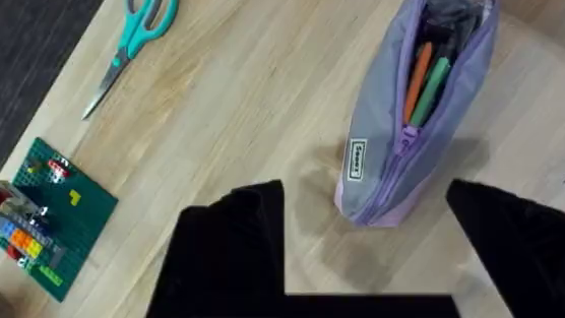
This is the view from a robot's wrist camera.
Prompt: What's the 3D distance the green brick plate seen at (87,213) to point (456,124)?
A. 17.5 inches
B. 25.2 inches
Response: A. 17.5 inches

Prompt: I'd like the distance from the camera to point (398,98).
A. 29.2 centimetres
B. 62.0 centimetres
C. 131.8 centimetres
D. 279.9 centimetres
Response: A. 29.2 centimetres

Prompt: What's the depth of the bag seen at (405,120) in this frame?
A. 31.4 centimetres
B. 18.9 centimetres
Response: A. 31.4 centimetres

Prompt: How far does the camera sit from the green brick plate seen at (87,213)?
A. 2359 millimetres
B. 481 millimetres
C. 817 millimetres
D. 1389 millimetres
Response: B. 481 millimetres

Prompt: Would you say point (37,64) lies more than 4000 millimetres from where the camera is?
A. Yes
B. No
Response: B. No

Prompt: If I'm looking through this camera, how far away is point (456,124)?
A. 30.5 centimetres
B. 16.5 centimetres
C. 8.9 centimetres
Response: A. 30.5 centimetres

